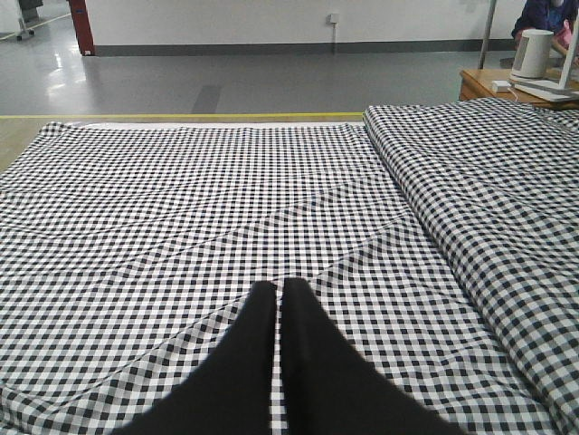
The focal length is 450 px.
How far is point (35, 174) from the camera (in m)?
1.19
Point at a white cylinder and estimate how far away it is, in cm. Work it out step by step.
Pixel: (529, 65)
Opposite edges: (517, 50), (548, 57)
Span in pixels = sqrt((548 - 517)^2 + (57 - 50)^2) = 32 px
True span ≈ 12.3 cm
Distance = focal length * true span / span in pixels = 450 * 12.3 / 32 = 173.0 cm
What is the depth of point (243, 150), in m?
1.31
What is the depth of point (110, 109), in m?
3.42
